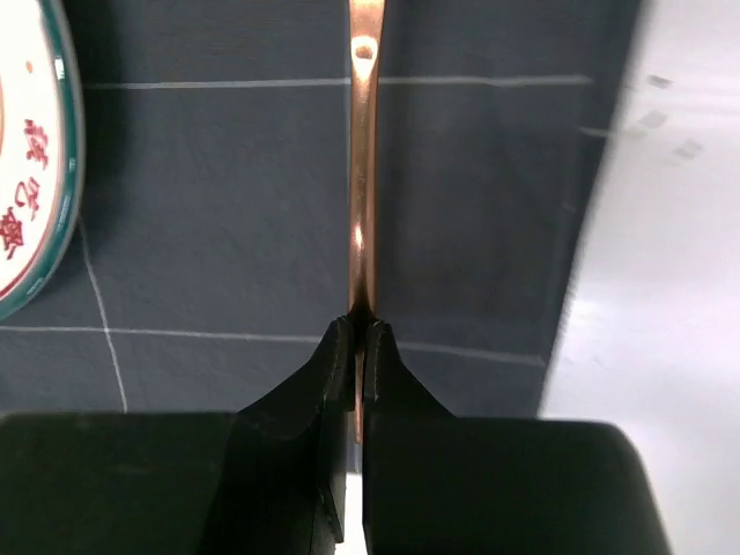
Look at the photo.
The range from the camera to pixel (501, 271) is 14.7cm.
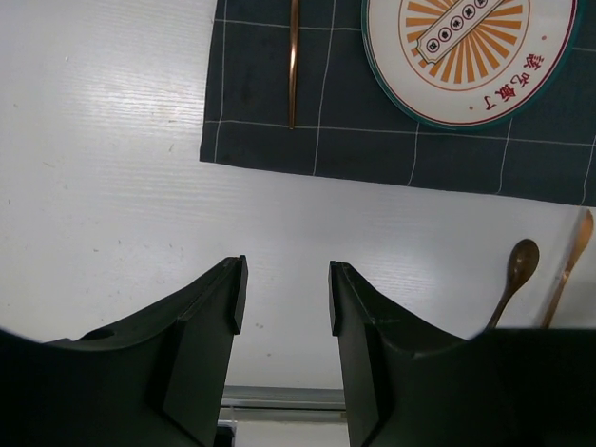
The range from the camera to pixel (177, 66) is 33.9cm.
